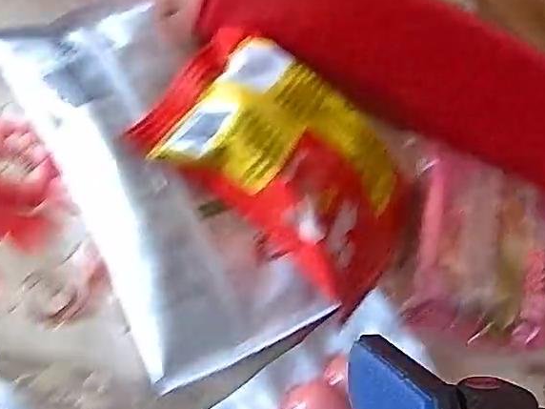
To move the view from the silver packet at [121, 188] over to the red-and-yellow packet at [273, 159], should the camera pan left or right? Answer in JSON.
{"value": "right"}
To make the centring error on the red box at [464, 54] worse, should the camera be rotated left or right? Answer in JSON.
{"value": "left"}
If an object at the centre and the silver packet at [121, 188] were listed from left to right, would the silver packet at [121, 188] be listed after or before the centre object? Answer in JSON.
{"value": "before"}
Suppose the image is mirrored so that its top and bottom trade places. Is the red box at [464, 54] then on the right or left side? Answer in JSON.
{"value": "right"}
